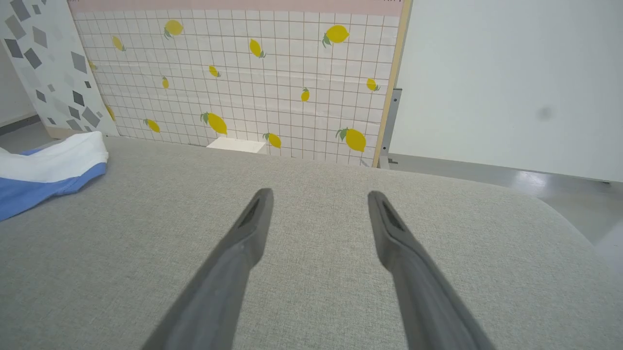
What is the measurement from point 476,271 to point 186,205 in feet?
1.219

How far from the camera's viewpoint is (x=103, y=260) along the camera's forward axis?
253mm

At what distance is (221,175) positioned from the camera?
1.308ft

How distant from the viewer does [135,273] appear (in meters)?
0.243

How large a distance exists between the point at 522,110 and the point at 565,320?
3.179 ft

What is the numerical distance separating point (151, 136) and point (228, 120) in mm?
447

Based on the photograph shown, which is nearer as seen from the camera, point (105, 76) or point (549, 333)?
point (549, 333)

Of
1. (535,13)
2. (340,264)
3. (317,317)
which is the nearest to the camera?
(317,317)

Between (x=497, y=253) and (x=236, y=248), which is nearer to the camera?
(x=236, y=248)

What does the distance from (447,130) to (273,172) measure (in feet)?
2.914

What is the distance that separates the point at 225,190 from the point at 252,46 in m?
0.676

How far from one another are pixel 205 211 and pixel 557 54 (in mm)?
1201

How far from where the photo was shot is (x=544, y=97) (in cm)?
86.2

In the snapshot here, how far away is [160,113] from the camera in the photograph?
1066mm

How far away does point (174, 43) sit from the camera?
2.900 ft

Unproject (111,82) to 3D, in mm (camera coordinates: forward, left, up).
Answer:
(1027, 882, 408)

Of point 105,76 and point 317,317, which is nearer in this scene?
point 317,317

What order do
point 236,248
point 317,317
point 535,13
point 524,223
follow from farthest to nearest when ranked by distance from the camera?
point 535,13 > point 524,223 > point 317,317 > point 236,248

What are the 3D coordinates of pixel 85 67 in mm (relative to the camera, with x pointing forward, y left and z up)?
(1009, 996, 472)

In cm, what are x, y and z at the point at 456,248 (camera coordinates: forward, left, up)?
(28.8, -17.7, -9.1)

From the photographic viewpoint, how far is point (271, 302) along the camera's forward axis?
8.82 inches

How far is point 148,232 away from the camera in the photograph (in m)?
0.286

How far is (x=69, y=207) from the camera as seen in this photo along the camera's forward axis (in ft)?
1.048
